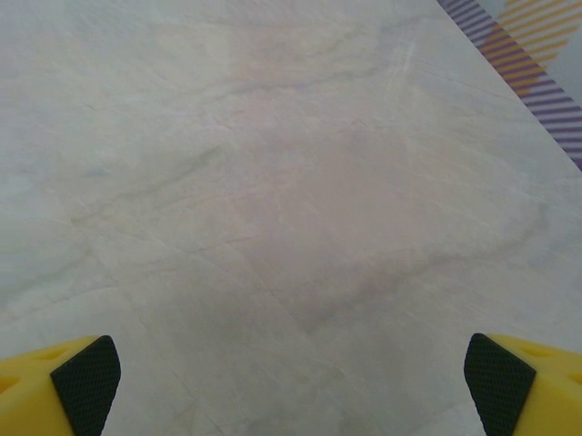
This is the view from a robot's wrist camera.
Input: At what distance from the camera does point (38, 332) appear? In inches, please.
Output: Around 6.3 in
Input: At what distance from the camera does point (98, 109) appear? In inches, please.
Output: Around 9.5 in
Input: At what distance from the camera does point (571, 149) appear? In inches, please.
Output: Around 11.2 in
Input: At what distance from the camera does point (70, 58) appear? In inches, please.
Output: Around 10.5 in
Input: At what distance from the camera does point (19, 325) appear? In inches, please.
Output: Around 6.4 in
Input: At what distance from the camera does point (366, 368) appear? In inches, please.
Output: Around 6.4 in
